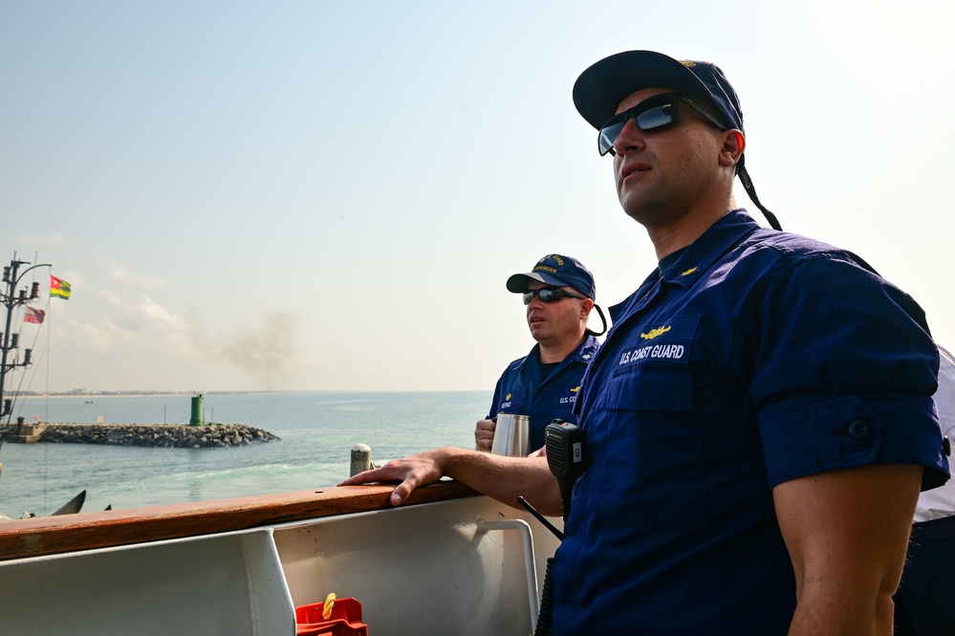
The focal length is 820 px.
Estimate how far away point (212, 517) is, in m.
1.09
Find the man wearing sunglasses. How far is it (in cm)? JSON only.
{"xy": [551, 352], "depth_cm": 242.9}
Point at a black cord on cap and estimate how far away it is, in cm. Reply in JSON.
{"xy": [753, 193], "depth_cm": 110.5}
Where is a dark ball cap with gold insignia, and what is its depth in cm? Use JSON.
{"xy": [661, 76], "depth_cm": 109.6}
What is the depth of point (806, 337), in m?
0.77
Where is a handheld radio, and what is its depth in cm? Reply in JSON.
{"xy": [564, 457], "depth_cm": 101.4}
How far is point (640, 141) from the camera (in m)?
1.09
